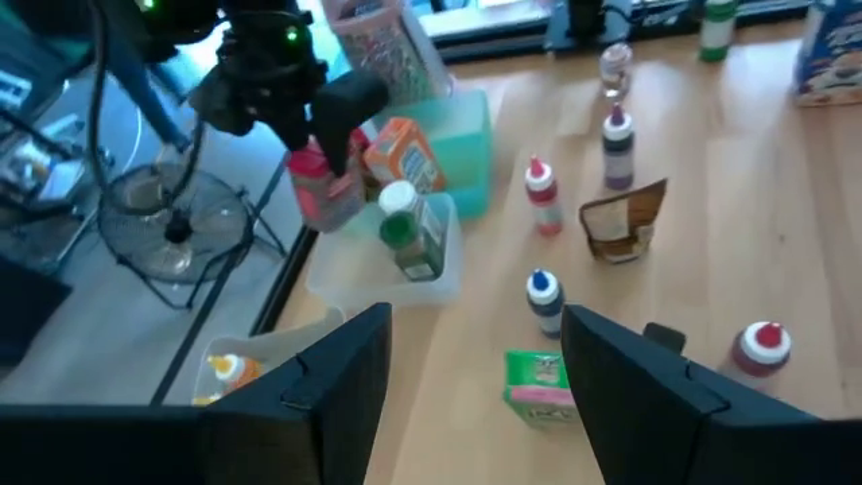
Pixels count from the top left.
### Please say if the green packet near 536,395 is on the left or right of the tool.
right

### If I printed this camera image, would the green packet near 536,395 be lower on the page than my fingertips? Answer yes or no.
Yes.

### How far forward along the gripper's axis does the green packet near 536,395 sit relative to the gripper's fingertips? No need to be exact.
0.17 m forward.

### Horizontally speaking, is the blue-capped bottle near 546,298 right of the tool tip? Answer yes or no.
Yes

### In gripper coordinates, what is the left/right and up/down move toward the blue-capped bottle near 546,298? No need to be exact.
0.09 m right, 0.12 m down.

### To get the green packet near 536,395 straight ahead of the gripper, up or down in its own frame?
Down.

